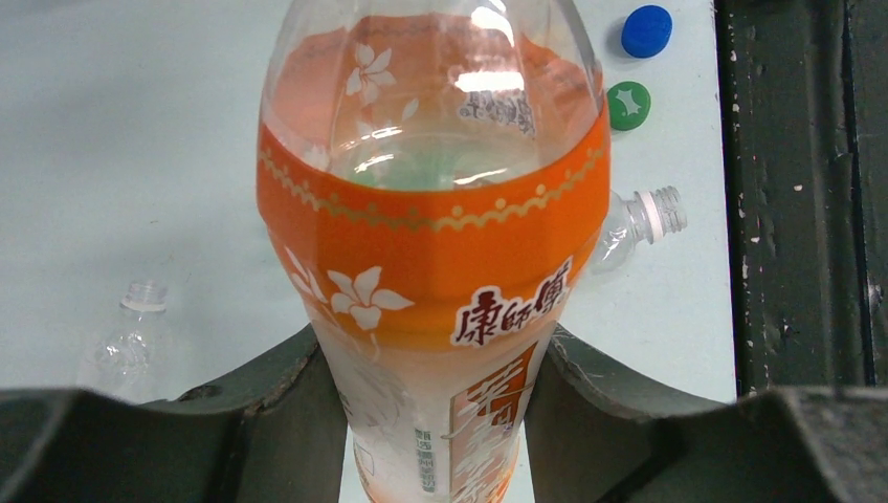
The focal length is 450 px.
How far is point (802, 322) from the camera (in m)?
0.264
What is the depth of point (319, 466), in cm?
9.1
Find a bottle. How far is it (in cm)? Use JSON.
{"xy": [433, 167], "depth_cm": 6.1}
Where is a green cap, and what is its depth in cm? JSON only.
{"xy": [627, 94], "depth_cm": 29.0}
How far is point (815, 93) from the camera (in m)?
0.268
